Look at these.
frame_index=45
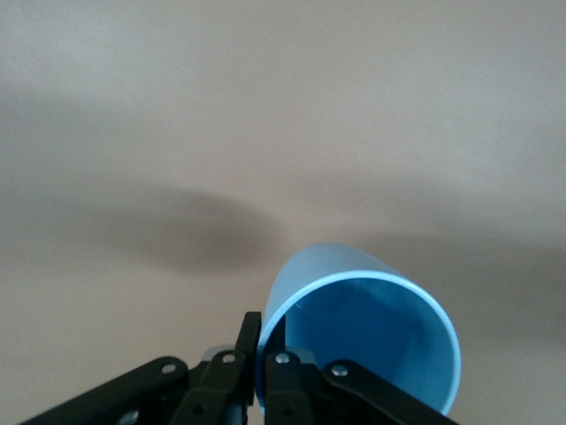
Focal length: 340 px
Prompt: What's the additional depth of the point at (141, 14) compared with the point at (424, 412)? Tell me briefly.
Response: It's 17.5 centimeters deeper.

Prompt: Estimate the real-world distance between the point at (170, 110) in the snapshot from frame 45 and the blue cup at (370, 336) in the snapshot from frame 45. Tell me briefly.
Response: approx 23.5 centimeters

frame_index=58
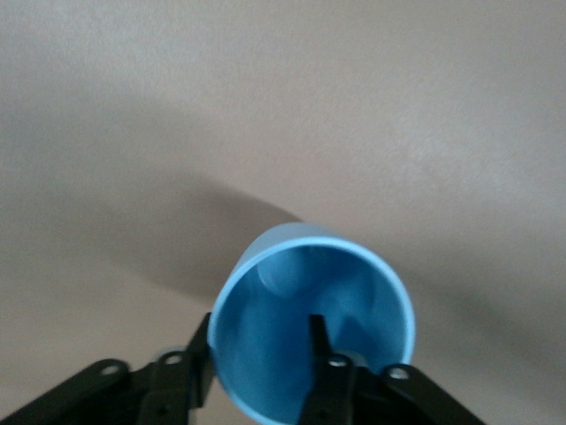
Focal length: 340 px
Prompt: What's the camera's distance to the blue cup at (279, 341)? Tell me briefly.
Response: It's about 18.3 centimeters away.

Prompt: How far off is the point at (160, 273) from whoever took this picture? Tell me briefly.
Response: The point at (160, 273) sits about 22.8 centimeters away.

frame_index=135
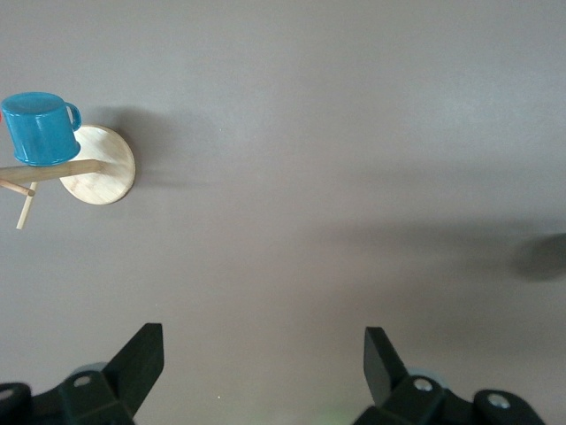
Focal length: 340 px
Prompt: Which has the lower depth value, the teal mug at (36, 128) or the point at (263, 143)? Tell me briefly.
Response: The teal mug at (36, 128) is closer.

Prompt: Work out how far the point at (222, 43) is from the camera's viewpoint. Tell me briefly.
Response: About 52.7 centimeters from the camera.

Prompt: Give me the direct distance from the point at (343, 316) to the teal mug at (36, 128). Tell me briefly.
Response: My estimate is 53.6 centimeters.

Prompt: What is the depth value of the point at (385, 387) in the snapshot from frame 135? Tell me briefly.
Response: I'd say 11.9 centimeters.

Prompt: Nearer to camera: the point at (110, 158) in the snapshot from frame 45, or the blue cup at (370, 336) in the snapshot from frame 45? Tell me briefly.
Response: The blue cup at (370, 336) in the snapshot from frame 45 is in front.

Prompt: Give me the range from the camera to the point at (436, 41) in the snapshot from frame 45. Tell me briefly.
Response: That's 28.8 centimeters.

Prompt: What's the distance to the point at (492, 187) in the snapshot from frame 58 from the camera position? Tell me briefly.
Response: About 22.1 centimeters.

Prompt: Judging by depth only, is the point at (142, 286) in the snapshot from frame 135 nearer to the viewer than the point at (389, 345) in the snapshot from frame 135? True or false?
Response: False

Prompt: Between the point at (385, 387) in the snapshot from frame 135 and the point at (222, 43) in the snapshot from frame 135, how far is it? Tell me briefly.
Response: Looks like 53.9 centimeters.

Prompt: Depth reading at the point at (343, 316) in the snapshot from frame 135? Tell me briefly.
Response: I'd say 61.4 centimeters.

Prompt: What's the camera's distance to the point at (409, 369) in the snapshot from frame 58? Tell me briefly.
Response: 11.1 centimeters from the camera.

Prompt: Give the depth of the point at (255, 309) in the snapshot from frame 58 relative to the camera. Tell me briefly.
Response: 19.3 centimeters.

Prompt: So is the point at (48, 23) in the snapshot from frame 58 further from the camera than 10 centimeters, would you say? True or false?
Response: True

